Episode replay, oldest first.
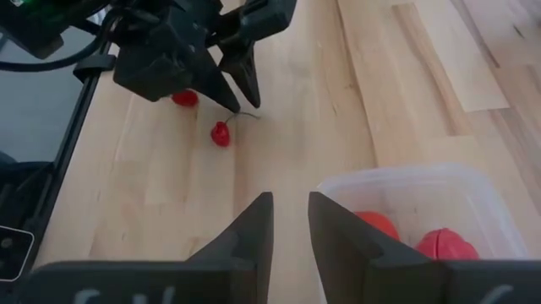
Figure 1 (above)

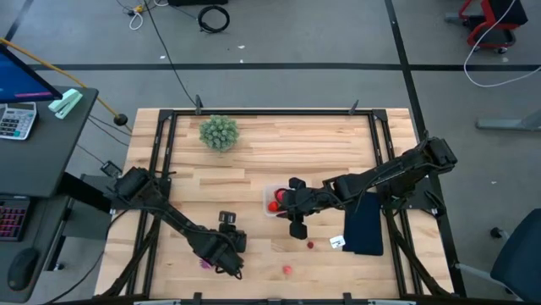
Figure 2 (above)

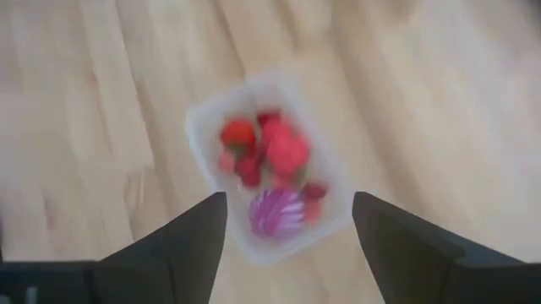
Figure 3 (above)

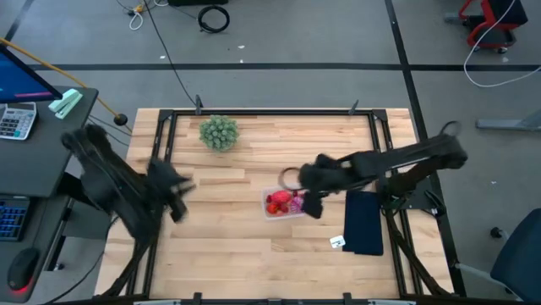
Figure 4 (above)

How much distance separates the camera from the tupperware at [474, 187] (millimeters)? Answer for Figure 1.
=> 233 mm
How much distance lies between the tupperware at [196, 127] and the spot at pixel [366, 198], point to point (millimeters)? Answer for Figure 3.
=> 225 mm
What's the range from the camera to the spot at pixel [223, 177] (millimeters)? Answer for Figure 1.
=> 274 mm
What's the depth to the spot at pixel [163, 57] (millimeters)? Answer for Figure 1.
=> 184 mm
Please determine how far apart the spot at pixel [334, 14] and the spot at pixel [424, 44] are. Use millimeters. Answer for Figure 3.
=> 115 mm
